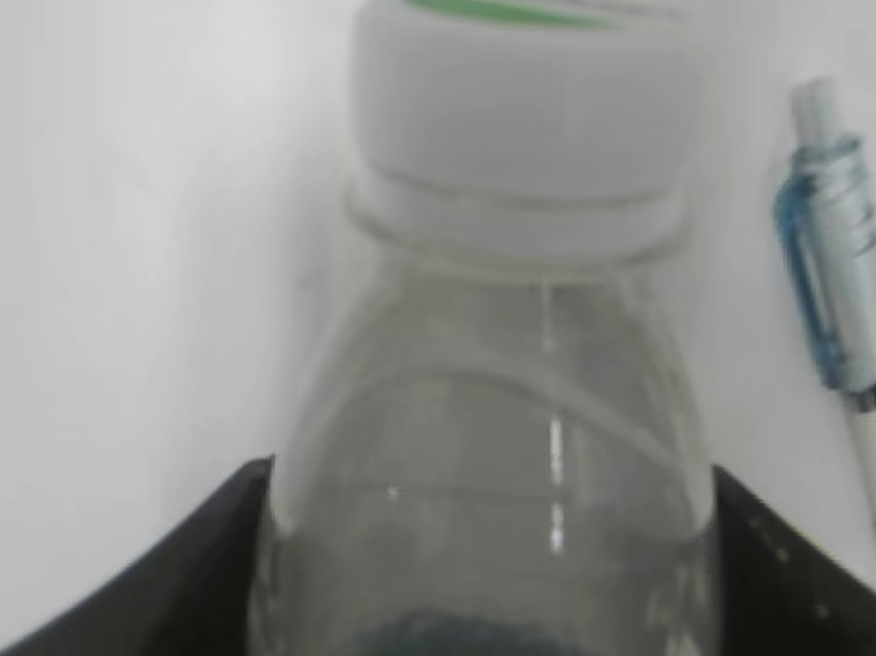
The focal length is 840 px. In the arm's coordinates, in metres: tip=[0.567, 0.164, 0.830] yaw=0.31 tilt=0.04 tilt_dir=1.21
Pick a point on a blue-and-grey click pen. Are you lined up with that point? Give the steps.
Blue-and-grey click pen: pixel (827, 222)
Where the gripper would land: (469, 373)
Gap right in the image: about 0.063 m
Gap up in the image: about 0.033 m
Image right, in the arm's axes = (cos(yaw), sin(yaw)) = (cos(0.31), sin(0.31)) = (0.952, 0.305)
Image up, in the arm's axes = (-sin(yaw), cos(yaw)) = (-0.305, 0.952)
Move = gap right * image right + gap up * image up = 0.063 * (0.952, 0.305) + 0.033 * (-0.305, 0.952) = (0.050, 0.051) m
New position = tip + move = (0.567, 0.164) + (0.050, 0.051) = (0.617, 0.215) m
Length of the move = sqrt(0.050^2 + 0.051^2) = 0.071 m
Lined up (within 0.02 m)? 0.071 >= 0.02, so no
